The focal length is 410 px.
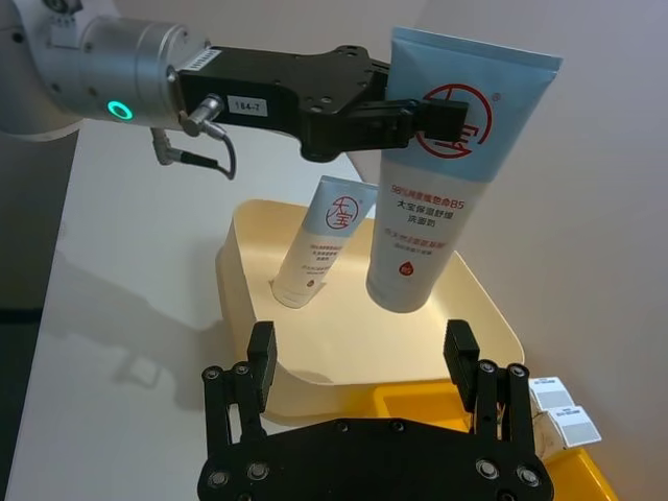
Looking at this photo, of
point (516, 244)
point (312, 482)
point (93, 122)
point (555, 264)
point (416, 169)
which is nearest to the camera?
point (312, 482)

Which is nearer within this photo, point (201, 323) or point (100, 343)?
point (100, 343)

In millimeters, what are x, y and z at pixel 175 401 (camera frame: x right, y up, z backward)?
(-140, -132, -357)

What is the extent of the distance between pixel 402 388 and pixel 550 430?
0.150 meters

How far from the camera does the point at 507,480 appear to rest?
0.344ft

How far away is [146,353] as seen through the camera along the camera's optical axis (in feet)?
1.243

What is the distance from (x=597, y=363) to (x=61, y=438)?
1.647ft

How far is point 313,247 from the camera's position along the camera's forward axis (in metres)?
0.435

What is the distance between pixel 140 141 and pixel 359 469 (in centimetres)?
61.5

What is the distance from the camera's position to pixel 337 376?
44.8 cm

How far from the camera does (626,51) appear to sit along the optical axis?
1.449 ft

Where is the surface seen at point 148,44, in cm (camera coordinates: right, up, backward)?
(-9.3, 10.3, -20.2)

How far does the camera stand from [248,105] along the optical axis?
0.686 ft

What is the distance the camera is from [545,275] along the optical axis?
0.494m

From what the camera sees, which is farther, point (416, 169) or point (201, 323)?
point (201, 323)

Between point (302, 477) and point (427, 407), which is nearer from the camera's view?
point (302, 477)

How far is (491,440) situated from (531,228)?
459mm

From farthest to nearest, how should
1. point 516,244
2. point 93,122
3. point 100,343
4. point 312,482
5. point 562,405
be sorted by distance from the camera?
point 93,122 > point 516,244 > point 562,405 > point 100,343 > point 312,482

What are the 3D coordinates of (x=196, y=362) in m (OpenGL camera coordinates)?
(-0.132, -0.107, -0.390)

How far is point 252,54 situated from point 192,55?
3.2cm

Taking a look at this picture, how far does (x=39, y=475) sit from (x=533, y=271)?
52.2 centimetres

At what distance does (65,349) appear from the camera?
35.3 centimetres

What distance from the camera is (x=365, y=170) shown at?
863mm
